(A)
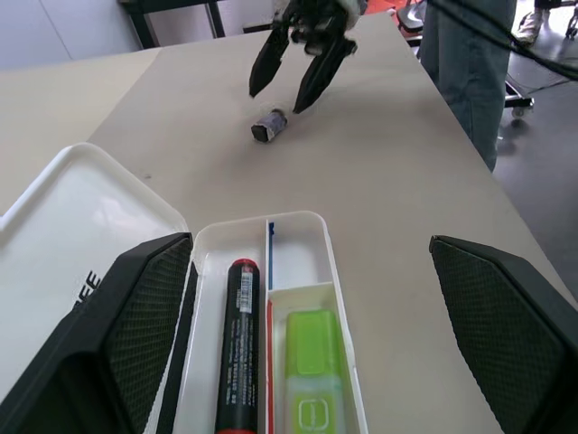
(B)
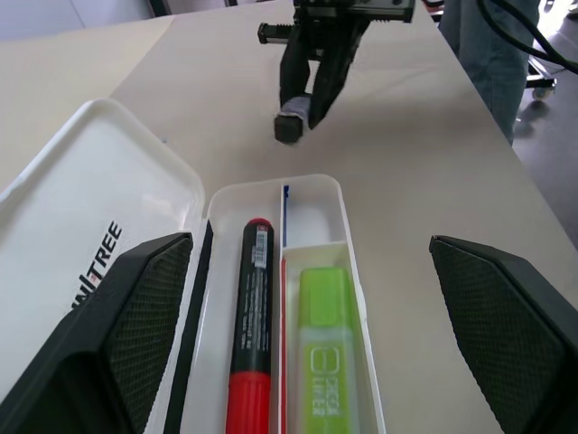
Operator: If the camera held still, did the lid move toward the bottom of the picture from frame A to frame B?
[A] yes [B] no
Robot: B
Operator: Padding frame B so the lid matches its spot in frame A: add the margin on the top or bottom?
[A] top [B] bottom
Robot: A
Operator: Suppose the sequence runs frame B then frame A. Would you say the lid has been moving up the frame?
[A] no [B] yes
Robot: A
